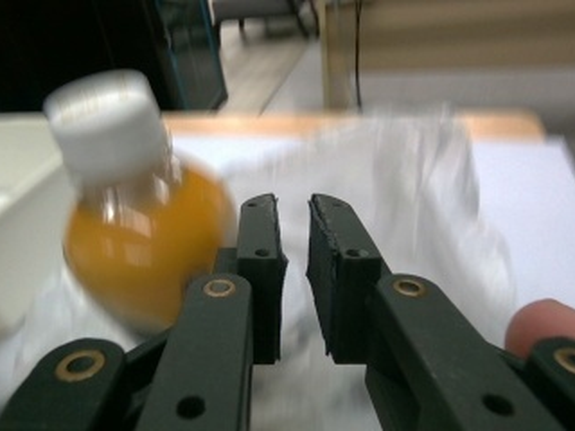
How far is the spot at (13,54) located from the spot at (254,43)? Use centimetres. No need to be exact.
224 centimetres
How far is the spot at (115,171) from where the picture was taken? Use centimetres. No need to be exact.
11 centimetres
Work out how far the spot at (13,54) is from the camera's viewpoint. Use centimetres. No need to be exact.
129 centimetres
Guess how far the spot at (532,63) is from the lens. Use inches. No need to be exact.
53 inches
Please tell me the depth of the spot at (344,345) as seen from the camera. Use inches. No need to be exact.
3 inches
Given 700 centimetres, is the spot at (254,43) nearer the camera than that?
yes
